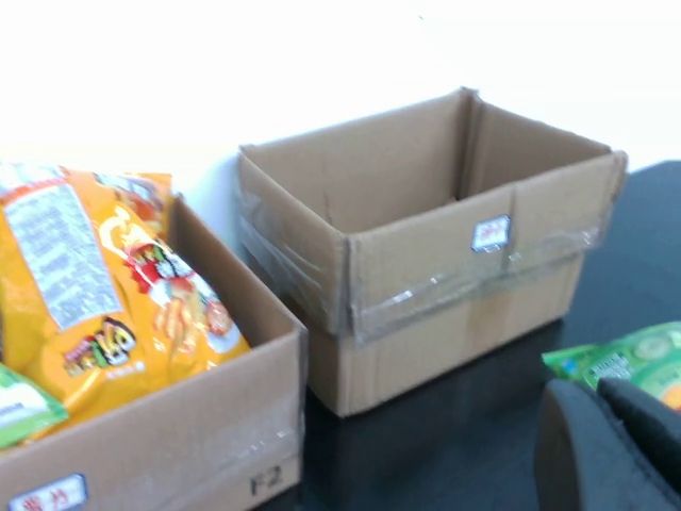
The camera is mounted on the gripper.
1. The spot at (635, 318) and the spot at (452, 215): which is further from the camera?
spot at (635, 318)
2. What distance is the spot at (577, 253) from the camera at, in inches? Digits only.
24.4
3. Tell me the distance between the camera and the spot at (140, 456). I need it in inches. Digits only.
14.0
4. what depth is the spot at (604, 495) at
I need it in inches. Digits only.
3.0
5. how far away is the spot at (197, 336) from the camera in this shot
I need it in inches. Digits only.
16.2
6. Length of the straight line joining the spot at (260, 180) and the spot at (635, 318), in inches? Digits only.
16.4
7. the depth at the spot at (260, 180), in inches? Digits only.
20.8
8. Distance, the spot at (140, 456) to the spot at (197, 336), in inches? Digits only.
3.3
